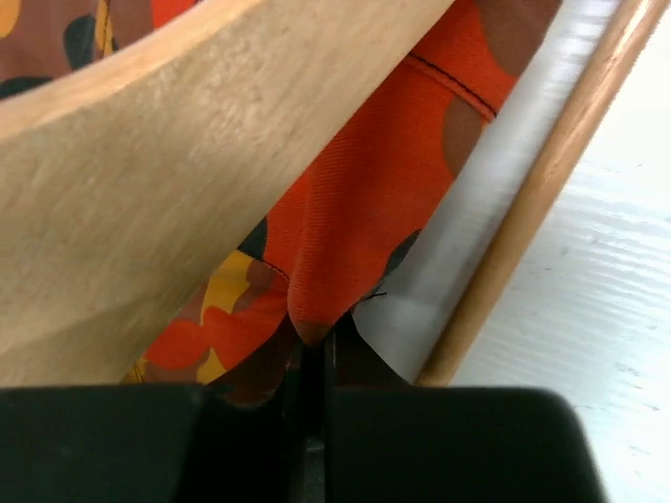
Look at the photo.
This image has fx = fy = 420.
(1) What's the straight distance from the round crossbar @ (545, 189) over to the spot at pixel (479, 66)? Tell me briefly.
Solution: About 3.9 centimeters apart.
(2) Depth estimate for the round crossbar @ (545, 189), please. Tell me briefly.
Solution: Looks like 11.5 centimeters.
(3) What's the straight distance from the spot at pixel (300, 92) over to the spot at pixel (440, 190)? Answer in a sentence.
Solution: My estimate is 4.9 centimeters.
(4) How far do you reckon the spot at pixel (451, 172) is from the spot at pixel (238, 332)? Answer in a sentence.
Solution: The distance is about 10.0 centimeters.
